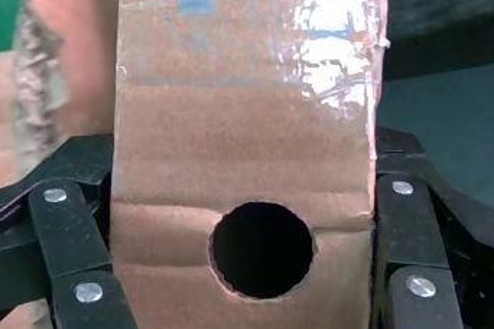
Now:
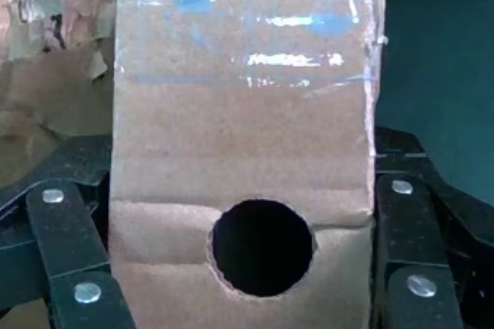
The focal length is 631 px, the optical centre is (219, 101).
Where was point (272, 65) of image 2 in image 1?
moved
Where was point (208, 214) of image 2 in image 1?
moved
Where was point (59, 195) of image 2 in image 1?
on the gripper
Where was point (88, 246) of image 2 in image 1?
on the gripper
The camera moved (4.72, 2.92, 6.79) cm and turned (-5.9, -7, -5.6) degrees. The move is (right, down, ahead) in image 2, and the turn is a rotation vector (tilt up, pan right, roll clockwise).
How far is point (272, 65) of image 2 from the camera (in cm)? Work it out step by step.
Same point in image 1: it moved, so can't triangulate
Depth ≈ 12.2 cm
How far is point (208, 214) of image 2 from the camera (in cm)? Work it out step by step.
Same point in image 1: it moved, so can't triangulate
Depth ≈ 12.2 cm
